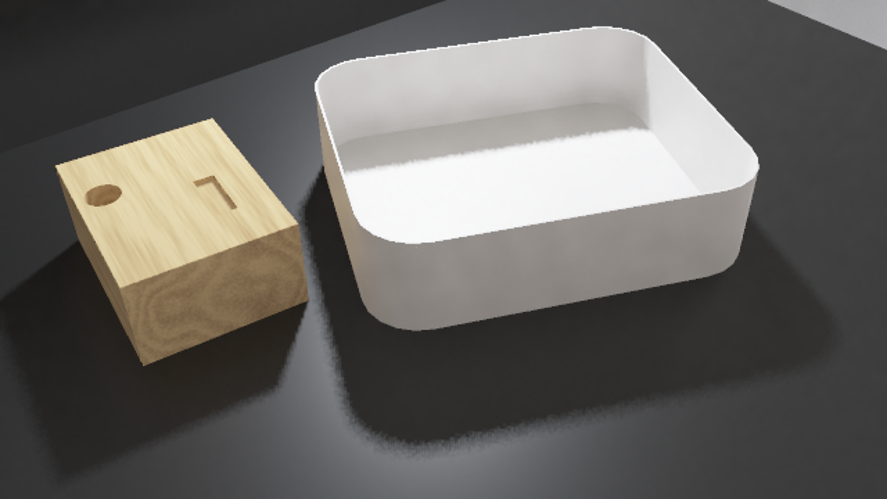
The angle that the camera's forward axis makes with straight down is 51°.
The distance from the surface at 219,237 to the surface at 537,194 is 29.7 cm.
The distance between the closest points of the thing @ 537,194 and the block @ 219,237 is 4.0 cm.
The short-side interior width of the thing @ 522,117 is 27.5 cm.
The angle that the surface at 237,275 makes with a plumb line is 0°.
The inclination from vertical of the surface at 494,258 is 0°.
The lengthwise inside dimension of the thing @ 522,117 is 31.6 cm.
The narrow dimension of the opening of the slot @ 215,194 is 1.7 cm.
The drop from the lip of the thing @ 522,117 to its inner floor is 8.3 cm.
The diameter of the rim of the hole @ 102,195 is 2.8 cm.
